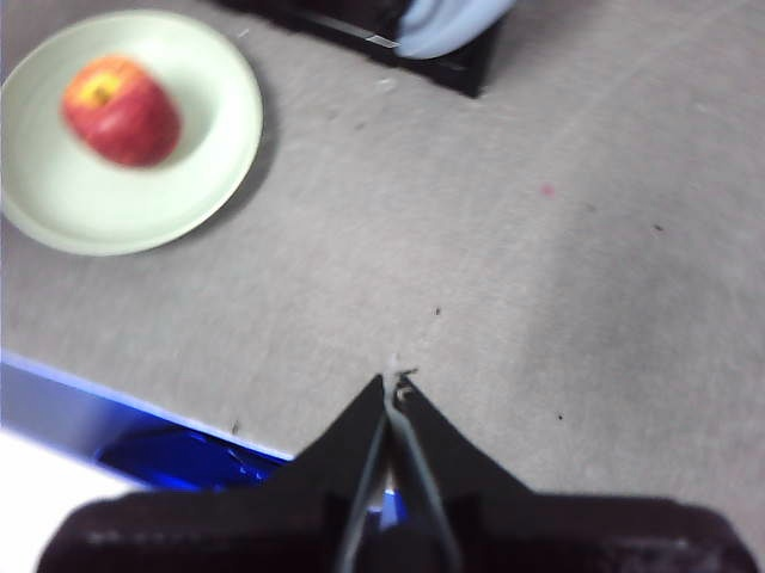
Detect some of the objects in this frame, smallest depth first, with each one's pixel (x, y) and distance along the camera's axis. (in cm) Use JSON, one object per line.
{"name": "red apple", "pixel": [112, 104], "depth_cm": 35.6}
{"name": "light green plate", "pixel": [56, 190], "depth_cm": 40.5}

